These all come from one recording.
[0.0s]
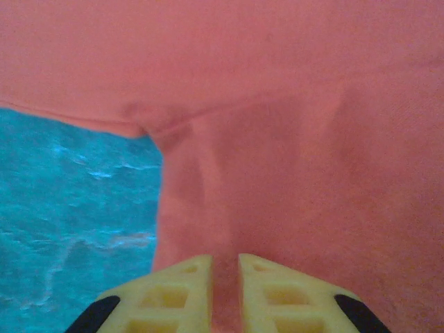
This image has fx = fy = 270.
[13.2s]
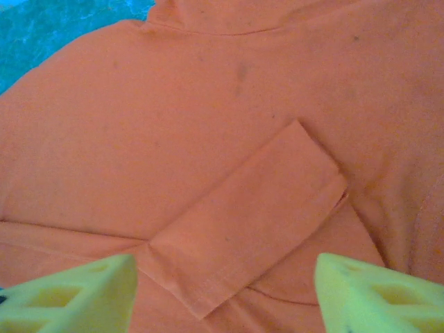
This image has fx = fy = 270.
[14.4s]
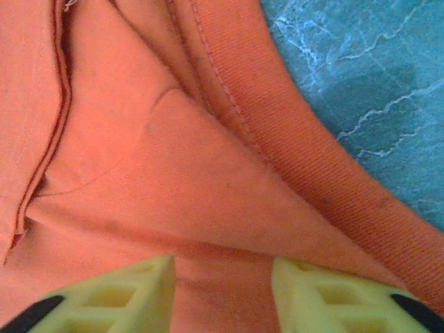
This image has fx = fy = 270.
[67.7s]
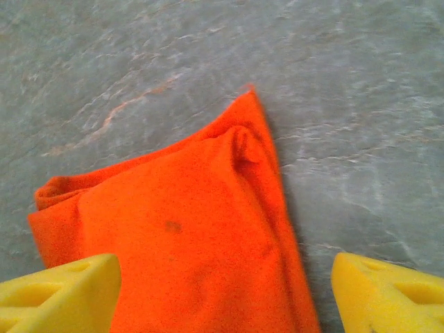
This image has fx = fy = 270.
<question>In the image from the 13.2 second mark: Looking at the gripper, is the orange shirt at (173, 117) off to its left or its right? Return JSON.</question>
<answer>{"result": "left"}</answer>
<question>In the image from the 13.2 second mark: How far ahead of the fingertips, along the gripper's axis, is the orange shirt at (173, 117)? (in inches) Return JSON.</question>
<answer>{"result_in": 6.7}</answer>
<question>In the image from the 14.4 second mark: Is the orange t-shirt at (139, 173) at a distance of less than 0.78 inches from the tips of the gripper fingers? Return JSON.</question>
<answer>{"result": false}</answer>
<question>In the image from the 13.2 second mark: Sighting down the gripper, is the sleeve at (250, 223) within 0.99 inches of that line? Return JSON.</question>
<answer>{"result": false}</answer>
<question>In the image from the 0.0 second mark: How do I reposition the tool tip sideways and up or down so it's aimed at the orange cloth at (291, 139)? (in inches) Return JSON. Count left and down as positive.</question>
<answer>{"left_in": -0.8, "down_in": -1.6}</answer>
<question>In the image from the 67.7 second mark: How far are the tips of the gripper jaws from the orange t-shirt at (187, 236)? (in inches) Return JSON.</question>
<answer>{"result_in": 2.6}</answer>
